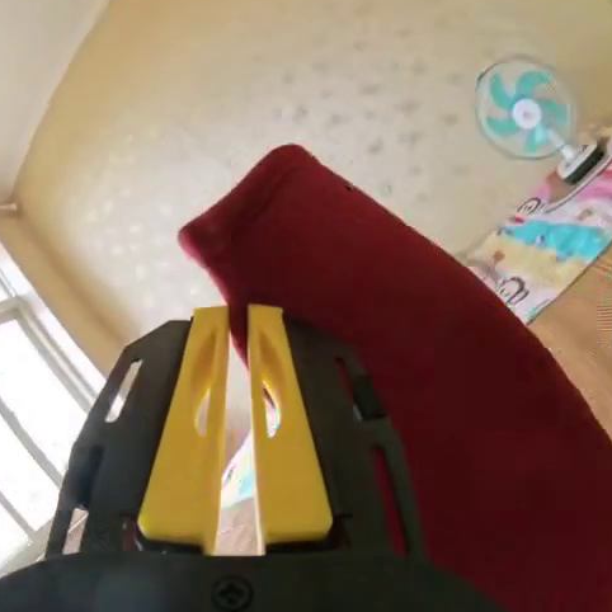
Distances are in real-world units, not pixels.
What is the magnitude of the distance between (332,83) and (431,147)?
1.480 feet

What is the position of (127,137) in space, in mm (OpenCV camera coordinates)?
(-863, -867, 1529)

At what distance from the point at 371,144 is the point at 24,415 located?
2.018 m

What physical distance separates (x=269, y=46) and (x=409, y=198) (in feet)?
2.788

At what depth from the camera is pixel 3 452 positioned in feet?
3.769

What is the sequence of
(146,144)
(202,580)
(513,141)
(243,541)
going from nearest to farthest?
1. (202,580)
2. (243,541)
3. (513,141)
4. (146,144)

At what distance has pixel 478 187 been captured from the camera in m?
1.220

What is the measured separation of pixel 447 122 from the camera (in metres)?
1.182

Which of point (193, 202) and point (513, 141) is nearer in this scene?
point (513, 141)

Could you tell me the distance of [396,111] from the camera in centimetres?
122.4

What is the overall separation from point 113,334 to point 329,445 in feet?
6.899

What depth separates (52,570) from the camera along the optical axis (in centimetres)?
3.7

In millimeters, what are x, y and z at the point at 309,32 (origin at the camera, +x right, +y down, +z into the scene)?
(63, -1101, 1215)

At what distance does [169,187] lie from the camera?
154.1cm

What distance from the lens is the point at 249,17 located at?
1.253 m

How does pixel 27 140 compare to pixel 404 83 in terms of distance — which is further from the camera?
pixel 27 140

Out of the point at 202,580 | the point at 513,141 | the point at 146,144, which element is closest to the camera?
the point at 202,580

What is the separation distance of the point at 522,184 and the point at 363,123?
0.629 m

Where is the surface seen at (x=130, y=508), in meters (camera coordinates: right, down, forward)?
(-0.032, 0.039, 0.055)

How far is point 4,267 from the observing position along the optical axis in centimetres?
170.0

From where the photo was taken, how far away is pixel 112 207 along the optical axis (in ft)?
5.398
